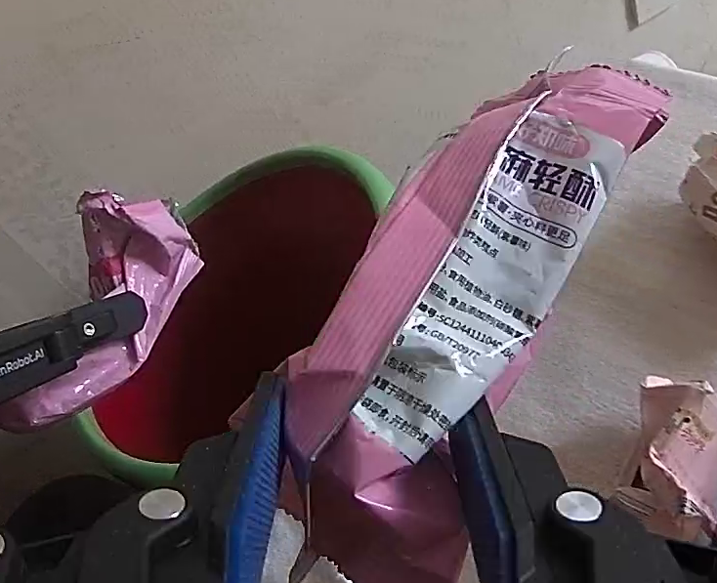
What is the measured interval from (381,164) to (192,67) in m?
0.222

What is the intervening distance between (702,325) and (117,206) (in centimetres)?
27.8

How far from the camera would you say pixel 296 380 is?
109 millimetres

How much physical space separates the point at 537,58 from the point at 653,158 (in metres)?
0.332

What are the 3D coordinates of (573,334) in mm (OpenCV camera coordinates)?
(105, 22, 281)

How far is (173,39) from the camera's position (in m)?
0.442

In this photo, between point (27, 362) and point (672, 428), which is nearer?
point (27, 362)

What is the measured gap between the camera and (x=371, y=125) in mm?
570

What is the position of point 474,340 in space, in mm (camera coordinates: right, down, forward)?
(20, 9, 102)

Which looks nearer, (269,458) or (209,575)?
(209,575)

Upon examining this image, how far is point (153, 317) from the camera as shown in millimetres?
259

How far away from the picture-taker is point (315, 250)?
0.463m

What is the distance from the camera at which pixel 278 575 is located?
26.9cm

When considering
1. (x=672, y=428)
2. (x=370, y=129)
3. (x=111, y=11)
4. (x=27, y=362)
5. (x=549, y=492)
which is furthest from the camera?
(x=370, y=129)

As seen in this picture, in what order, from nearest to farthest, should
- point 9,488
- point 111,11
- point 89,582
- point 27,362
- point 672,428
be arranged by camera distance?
point 89,582, point 27,362, point 672,428, point 111,11, point 9,488

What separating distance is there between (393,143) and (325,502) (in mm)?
523

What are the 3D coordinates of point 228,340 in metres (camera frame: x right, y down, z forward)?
(-0.111, 0.042, 0.504)

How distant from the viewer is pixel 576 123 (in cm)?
10.6

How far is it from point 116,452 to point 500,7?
524mm

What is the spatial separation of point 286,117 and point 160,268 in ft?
1.002

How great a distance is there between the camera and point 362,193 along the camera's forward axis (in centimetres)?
35.6

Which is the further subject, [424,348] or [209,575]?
[424,348]

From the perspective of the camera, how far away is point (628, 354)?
262mm
